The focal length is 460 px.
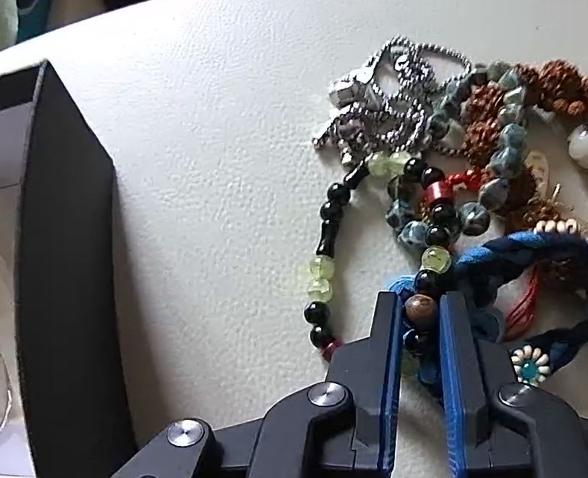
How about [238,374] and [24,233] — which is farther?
[238,374]

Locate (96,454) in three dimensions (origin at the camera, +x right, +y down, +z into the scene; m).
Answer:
(-0.056, 0.057, 0.105)

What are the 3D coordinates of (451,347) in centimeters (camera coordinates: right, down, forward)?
(3.2, 2.3, 9.1)

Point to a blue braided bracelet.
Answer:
(533, 265)

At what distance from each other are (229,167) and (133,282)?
5.3 cm

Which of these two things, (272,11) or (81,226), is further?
(272,11)

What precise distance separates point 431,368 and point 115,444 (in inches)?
3.70

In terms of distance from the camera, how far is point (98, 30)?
192 millimetres

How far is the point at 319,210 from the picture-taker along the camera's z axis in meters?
0.155

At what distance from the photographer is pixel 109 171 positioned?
0.162 meters

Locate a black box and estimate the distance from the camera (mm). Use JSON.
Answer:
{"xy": [64, 236], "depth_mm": 119}

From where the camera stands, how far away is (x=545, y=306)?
0.136 m

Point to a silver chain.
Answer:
[384,109]

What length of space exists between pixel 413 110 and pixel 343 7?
6.6 cm

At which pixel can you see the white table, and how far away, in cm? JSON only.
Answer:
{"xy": [206, 86], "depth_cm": 17.6}

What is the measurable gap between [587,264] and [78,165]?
0.511ft

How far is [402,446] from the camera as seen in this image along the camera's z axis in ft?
0.418

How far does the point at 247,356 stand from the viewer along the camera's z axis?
141 millimetres

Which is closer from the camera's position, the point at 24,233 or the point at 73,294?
the point at 24,233

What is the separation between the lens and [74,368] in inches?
4.27

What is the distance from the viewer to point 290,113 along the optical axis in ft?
0.553
